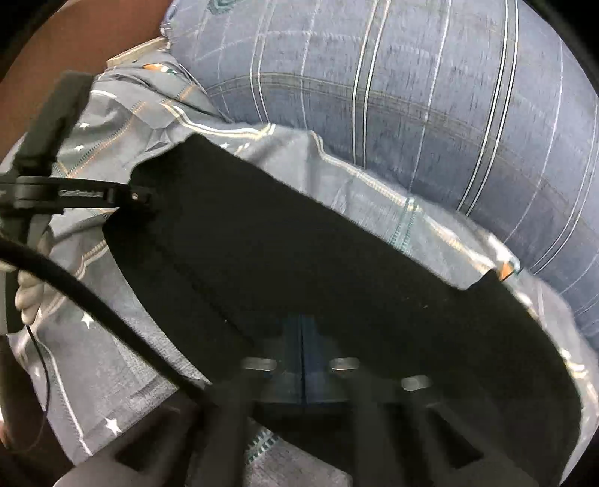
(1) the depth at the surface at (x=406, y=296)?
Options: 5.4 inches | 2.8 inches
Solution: 5.4 inches
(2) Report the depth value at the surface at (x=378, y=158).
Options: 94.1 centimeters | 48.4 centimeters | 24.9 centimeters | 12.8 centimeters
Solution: 24.9 centimeters
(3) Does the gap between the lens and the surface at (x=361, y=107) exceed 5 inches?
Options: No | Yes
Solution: Yes
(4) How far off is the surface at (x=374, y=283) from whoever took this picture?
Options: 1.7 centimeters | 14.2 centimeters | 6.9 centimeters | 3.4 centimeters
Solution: 14.2 centimeters
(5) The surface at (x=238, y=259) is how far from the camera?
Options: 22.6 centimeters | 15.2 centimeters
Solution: 15.2 centimeters
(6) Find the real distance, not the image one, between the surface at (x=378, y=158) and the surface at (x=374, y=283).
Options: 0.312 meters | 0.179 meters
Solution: 0.179 meters
